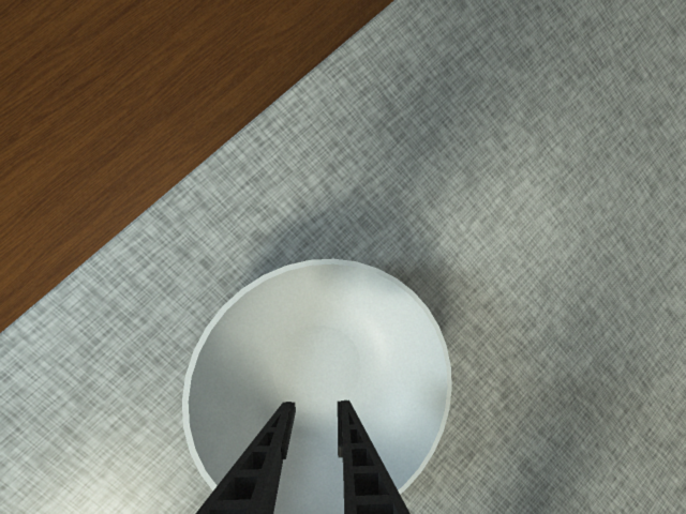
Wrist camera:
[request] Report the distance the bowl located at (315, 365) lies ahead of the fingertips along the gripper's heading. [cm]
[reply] 7.5 centimetres more.
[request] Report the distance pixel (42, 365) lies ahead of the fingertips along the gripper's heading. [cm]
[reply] 4.9 centimetres more.
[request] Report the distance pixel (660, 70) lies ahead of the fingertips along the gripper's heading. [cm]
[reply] 16.3 centimetres more.
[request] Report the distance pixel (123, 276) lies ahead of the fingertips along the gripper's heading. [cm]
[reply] 6.3 centimetres more.
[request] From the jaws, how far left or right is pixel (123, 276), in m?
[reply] Something like 0.122 metres left.
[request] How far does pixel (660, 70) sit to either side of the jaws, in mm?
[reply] It comes to 299 millimetres right.
